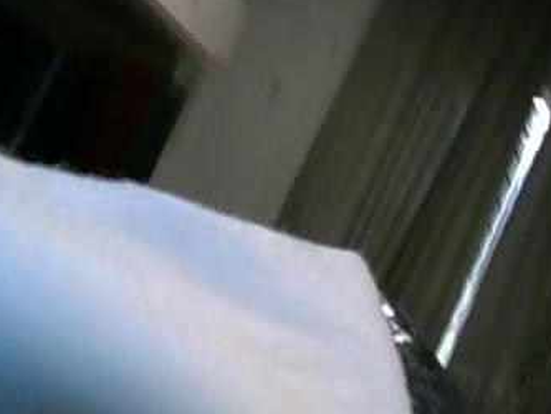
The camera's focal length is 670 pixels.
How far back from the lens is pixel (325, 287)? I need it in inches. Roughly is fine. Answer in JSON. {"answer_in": 3}
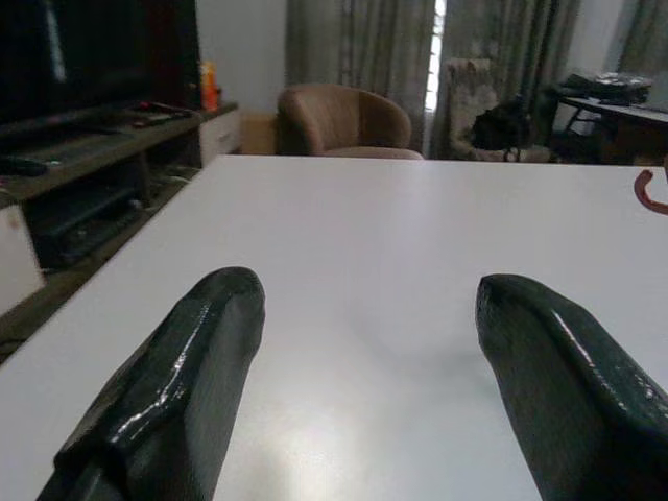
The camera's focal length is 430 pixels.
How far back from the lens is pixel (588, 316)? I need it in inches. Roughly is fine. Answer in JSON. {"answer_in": 3}
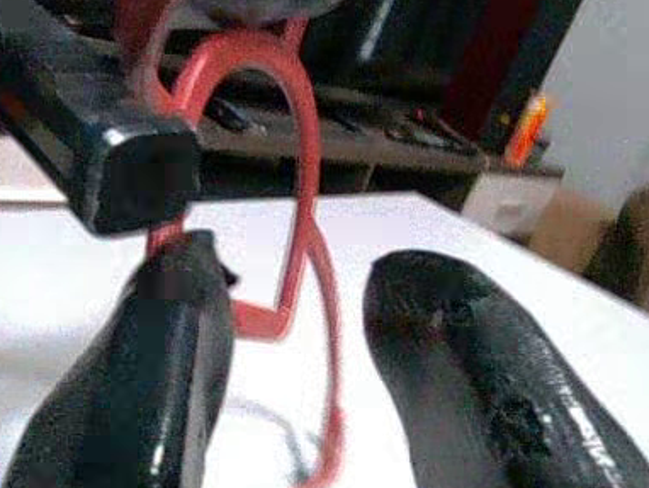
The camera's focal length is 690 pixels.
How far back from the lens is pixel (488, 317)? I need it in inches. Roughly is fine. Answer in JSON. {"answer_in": 3}
